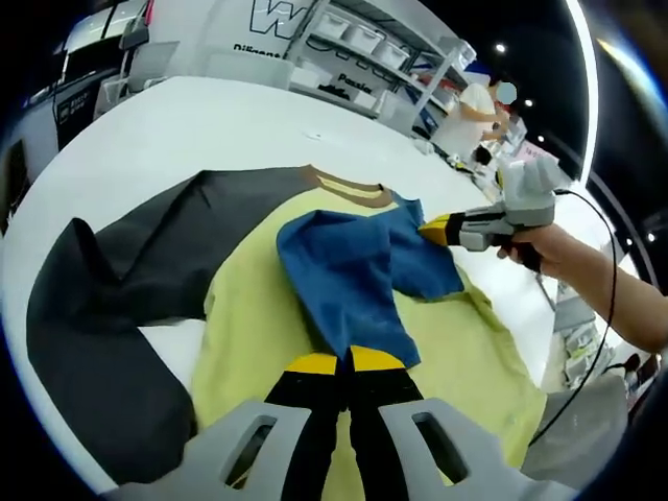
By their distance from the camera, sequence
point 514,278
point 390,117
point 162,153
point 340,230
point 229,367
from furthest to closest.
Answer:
point 390,117 > point 514,278 > point 162,153 > point 340,230 > point 229,367

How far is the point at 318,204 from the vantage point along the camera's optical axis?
0.743 feet

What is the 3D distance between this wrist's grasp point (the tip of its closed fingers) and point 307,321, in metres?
0.02

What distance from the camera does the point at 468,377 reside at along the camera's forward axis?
156mm

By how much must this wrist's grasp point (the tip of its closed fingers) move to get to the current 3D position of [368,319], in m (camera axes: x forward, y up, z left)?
(0.012, 0.006, -0.022)

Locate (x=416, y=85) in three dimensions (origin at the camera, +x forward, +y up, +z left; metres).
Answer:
(1.820, 1.816, -0.858)

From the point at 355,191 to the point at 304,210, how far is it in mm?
105

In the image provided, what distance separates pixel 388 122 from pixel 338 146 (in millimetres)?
2147

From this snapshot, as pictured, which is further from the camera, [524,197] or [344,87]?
[344,87]

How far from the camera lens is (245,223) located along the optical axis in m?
0.17

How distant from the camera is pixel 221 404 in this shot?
3.10 inches

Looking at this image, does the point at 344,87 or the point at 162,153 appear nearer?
the point at 162,153

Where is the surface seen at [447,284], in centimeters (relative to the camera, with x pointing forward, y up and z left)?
(22.5, -3.8, -12.1)

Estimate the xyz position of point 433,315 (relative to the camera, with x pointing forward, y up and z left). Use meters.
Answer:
(0.193, -0.063, -0.091)

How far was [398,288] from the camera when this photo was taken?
195mm

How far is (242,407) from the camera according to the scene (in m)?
0.05

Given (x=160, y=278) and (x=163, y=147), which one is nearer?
(x=160, y=278)

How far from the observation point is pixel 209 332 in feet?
0.32

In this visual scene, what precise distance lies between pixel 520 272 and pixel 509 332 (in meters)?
0.37

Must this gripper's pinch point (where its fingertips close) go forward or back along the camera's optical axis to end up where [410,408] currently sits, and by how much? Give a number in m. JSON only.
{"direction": "back", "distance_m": 0.068}

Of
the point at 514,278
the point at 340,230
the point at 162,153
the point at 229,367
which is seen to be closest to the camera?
the point at 229,367

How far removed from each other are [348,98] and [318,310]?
2.29 meters

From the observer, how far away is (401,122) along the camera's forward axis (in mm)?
2097

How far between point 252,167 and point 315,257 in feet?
0.51

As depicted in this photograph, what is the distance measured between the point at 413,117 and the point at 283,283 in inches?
102.43

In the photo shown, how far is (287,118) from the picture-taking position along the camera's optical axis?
0.43 meters

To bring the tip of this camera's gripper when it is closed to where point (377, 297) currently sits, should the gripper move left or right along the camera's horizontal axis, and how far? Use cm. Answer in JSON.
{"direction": "right", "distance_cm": 2.9}
